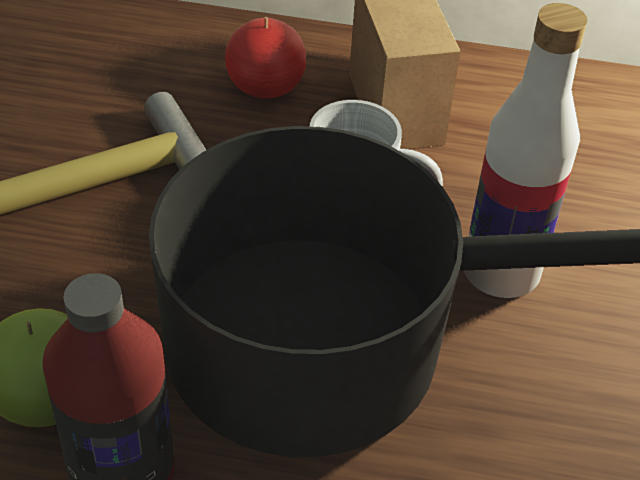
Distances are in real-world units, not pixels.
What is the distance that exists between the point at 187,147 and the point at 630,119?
15.41 inches

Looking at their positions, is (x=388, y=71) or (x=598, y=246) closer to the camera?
(x=598, y=246)

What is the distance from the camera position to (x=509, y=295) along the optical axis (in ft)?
2.69

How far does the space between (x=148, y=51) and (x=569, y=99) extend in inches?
17.47

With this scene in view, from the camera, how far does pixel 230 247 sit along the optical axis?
0.83 meters

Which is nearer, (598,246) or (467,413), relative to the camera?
(598,246)

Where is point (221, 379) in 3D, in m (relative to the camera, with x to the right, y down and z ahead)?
(-0.061, 0.086, 0.677)

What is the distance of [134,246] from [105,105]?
171 millimetres

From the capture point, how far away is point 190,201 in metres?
0.76

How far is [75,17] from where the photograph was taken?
1.04 meters

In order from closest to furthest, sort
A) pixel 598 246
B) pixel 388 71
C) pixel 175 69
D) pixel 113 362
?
pixel 113 362 → pixel 598 246 → pixel 388 71 → pixel 175 69

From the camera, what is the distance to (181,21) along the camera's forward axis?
3.414 feet

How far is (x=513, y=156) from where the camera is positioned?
72.4 centimetres

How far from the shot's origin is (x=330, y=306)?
80.3 cm

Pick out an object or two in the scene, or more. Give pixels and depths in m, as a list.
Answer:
- bottle (108, 387): 0.593 m
- box (406, 65): 0.862 m

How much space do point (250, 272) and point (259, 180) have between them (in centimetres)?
7.4

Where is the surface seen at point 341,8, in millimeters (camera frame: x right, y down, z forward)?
(25, -269, 1278)

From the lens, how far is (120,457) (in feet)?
2.08
